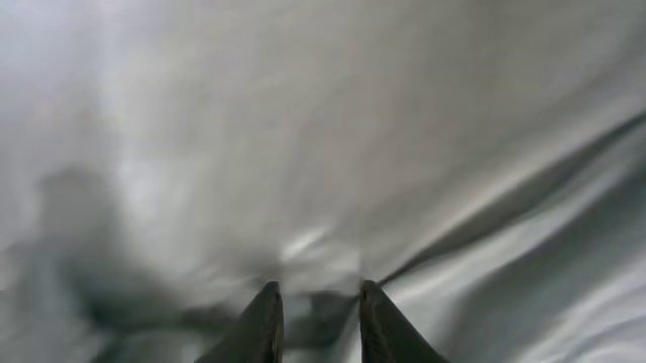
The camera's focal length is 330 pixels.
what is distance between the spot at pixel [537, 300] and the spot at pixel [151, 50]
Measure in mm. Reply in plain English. Best guess: 133 millimeters.
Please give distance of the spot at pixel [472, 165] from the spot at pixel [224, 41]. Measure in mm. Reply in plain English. I'd say 77 millimeters.
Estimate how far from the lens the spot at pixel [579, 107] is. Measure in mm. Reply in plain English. The spot at pixel [579, 107] sits about 89 millimeters away.
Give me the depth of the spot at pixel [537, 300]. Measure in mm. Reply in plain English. Its depth is about 99 millimeters.
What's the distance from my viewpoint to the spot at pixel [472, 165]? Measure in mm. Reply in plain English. 92 millimeters from the camera.
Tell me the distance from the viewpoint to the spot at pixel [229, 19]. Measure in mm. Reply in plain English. About 87 millimeters.
